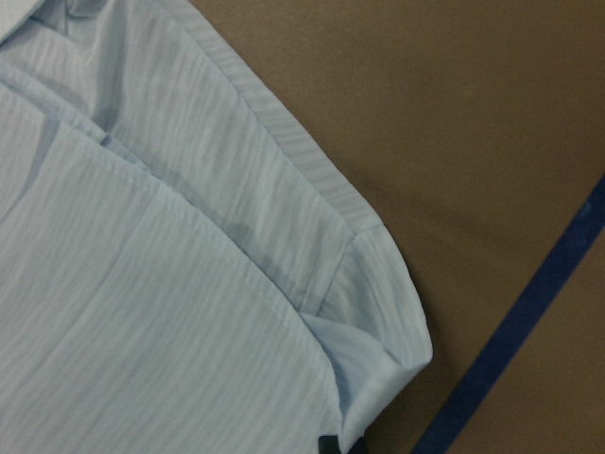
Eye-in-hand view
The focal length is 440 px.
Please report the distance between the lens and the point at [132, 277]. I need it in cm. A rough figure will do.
I'd estimate 18 cm.

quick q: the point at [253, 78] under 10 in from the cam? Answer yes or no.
Yes

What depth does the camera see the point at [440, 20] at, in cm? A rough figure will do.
Close to 16 cm.

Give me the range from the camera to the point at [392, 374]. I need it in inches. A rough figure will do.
Around 6 in.

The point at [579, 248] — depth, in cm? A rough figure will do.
It's about 15 cm away.

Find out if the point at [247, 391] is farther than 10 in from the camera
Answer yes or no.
No

